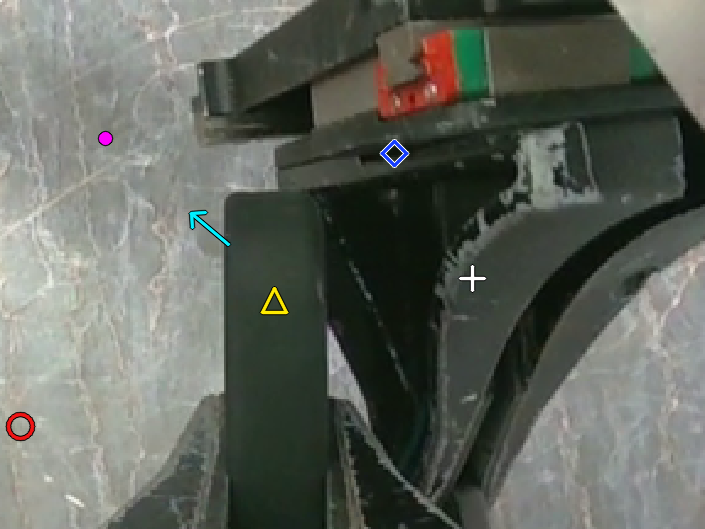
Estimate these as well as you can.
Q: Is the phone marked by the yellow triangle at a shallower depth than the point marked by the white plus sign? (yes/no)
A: Yes
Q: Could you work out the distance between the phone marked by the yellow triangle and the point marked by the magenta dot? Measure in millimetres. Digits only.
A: 291
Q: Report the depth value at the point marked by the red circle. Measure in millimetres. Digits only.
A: 353
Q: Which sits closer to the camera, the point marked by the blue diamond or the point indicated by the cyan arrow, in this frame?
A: point marked by the blue diamond
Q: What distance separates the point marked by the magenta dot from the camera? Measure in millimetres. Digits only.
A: 383
